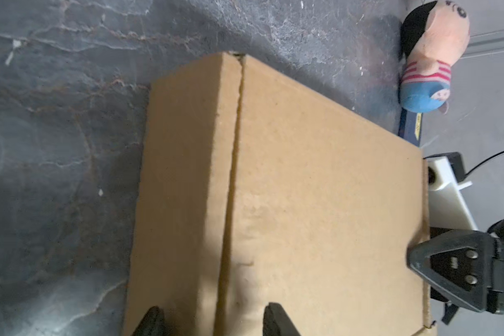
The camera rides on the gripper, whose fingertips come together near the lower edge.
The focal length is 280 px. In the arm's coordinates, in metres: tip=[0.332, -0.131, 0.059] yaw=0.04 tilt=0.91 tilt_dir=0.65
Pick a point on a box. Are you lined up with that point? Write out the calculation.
Box: at (313, 188)
Spot straight below the gripper: (212, 326)
Gap right in the picture ≈ 0.065 m
Gap up in the picture ≈ 0.040 m
Picture right, in the arm's axes = (cos(yaw), sin(yaw)) = (cos(0.04), sin(0.04)) = (0.999, 0.040)
Picture up, in the arm's axes = (-sin(yaw), cos(yaw)) = (-0.040, 0.999)
Move = gap right × picture right + gap up × picture up = 0.065 × (0.999, 0.040) + 0.040 × (-0.040, 0.999) = (0.063, 0.043) m
Goal = tip + move = (0.332, -0.131) + (0.063, 0.043) = (0.395, -0.088) m
Length of the move = √(0.063² + 0.043²) = 0.076 m
Lined up (within 0.02 m)? 0.076 ≥ 0.02, so no
